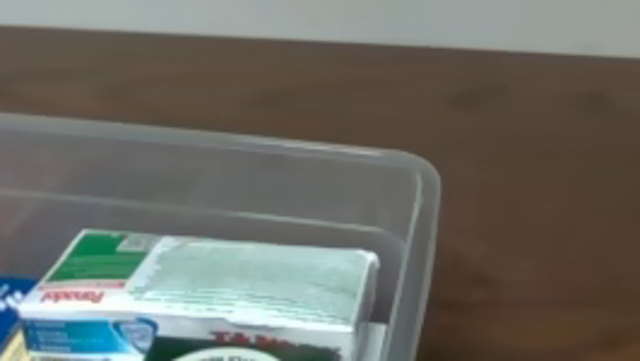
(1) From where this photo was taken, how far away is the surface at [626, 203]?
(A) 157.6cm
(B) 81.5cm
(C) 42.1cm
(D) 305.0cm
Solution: (C)
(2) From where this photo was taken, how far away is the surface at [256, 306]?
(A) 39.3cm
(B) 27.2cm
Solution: (B)
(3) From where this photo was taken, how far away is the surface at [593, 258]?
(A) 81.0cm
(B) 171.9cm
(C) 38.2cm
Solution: (C)
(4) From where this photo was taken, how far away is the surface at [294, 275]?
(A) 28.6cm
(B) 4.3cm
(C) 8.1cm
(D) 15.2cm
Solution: (A)
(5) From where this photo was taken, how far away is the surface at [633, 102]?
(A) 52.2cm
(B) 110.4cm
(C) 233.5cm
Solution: (A)
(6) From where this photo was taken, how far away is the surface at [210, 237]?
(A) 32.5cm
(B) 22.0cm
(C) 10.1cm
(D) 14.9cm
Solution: (A)
